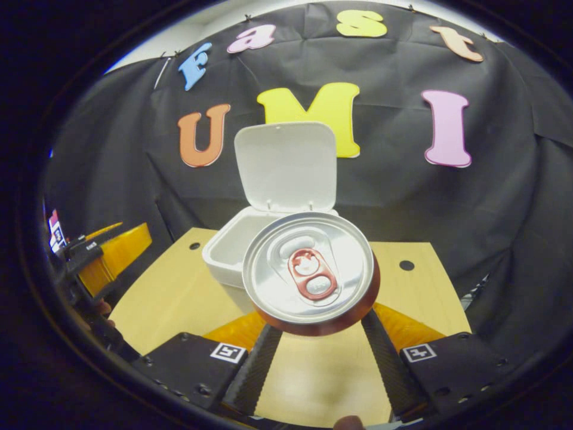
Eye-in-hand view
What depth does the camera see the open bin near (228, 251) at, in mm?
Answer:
Approx. 330 millimeters
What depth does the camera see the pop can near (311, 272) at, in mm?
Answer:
Approx. 85 millimeters
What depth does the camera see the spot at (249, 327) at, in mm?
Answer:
Approx. 98 millimeters
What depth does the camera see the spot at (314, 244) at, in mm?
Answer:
Approx. 90 millimeters
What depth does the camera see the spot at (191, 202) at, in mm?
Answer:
Approx. 840 millimeters
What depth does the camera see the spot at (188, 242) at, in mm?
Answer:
Approx. 781 millimeters
